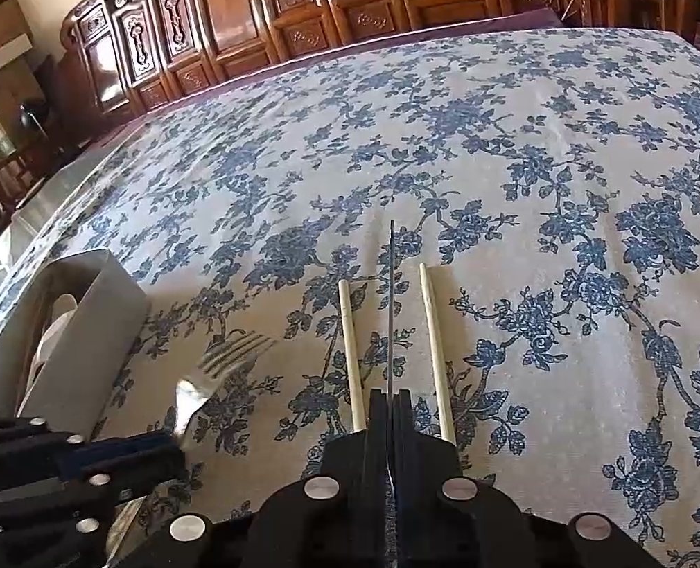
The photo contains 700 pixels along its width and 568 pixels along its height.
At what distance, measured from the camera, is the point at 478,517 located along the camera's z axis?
6.6 centimetres

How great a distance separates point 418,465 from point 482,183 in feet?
0.740

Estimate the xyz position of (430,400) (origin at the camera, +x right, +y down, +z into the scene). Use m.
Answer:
(0.035, 0.050, 0.178)

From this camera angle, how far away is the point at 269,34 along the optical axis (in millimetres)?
1223

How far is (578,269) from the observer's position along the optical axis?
0.197 m

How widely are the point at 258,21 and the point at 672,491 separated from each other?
1.512m

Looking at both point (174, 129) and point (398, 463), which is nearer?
point (398, 463)

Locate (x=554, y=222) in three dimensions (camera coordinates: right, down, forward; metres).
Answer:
(0.118, -0.037, 0.225)

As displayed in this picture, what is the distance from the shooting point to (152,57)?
4.577 feet

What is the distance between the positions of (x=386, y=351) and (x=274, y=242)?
133 millimetres

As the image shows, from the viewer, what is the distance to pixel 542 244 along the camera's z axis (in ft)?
0.713

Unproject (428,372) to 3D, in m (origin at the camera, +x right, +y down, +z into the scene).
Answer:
(0.035, 0.040, 0.188)

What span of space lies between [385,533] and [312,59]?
4.208 ft

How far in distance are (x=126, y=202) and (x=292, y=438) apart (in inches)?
16.71

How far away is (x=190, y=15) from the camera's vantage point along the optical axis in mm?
1256

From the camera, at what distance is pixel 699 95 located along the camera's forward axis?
0.912ft

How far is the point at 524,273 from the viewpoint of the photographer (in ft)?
0.682

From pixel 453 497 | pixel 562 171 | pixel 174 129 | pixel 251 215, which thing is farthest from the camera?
pixel 174 129

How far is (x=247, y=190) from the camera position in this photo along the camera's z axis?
37.2 cm

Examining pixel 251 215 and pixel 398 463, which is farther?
pixel 251 215

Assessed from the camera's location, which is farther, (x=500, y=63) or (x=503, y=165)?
(x=500, y=63)

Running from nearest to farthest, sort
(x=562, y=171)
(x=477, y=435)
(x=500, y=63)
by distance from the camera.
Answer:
(x=477, y=435)
(x=562, y=171)
(x=500, y=63)
